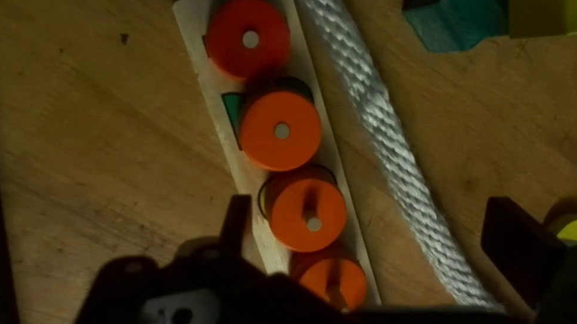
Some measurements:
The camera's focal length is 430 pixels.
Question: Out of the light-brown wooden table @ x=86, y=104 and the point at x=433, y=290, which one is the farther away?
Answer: The point at x=433, y=290.

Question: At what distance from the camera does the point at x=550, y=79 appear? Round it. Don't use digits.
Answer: Twenty-four centimetres.

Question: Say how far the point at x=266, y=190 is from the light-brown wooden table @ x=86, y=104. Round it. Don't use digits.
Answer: Nine centimetres.

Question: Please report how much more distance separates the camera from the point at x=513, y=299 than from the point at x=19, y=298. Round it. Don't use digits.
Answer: Six centimetres.

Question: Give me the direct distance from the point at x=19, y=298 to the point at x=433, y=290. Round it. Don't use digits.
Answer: Twenty-two centimetres.

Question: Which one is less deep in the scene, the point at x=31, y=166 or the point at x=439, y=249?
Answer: The point at x=31, y=166.

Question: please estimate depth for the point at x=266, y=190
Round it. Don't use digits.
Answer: Twenty-one centimetres.

